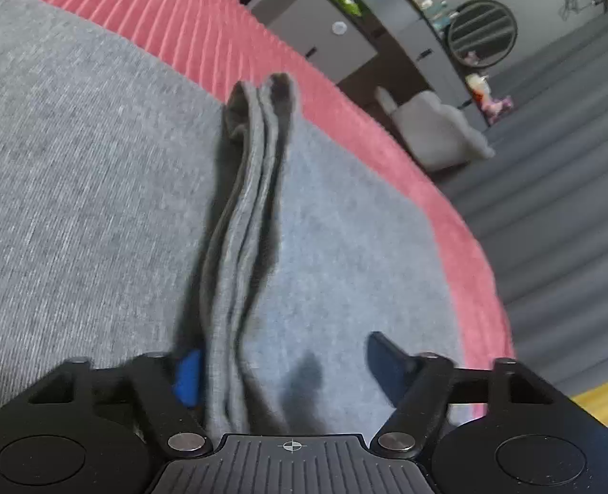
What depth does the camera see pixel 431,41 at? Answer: 1233 millimetres
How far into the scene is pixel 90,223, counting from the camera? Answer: 117 millimetres
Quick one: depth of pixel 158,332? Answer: 121 millimetres
